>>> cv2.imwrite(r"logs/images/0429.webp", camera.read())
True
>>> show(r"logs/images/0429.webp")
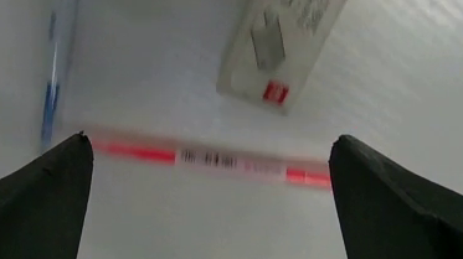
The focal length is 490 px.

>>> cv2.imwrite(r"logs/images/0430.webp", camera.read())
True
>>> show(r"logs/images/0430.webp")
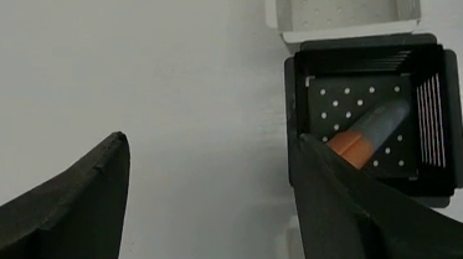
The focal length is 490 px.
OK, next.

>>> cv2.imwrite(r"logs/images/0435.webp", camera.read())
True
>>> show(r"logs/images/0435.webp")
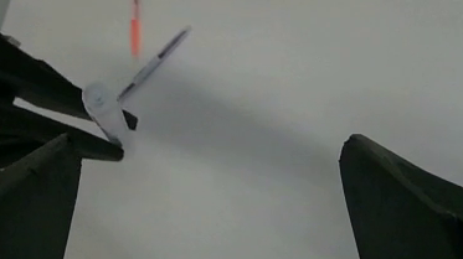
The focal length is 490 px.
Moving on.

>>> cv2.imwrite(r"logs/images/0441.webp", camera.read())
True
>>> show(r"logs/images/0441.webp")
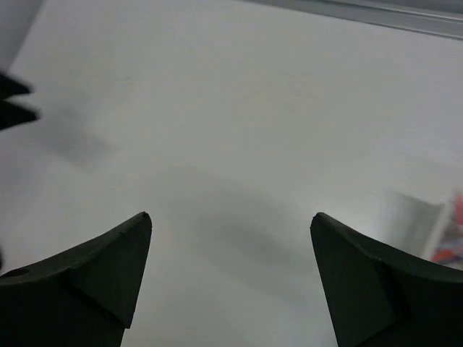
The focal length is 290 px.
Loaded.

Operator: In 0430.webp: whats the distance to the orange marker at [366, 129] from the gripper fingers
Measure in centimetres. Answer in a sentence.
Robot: It's 16.4cm.
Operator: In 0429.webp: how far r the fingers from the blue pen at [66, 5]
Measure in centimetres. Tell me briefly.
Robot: About 8.6cm straight-line.
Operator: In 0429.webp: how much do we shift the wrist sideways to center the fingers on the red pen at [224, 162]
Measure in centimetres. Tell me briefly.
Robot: Roughly 0.5cm to the right for the red pen at [224, 162].
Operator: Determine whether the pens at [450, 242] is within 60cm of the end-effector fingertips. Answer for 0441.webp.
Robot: Yes.
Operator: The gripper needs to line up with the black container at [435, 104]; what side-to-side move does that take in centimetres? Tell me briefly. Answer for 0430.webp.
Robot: About 12.1cm to the right, I think.
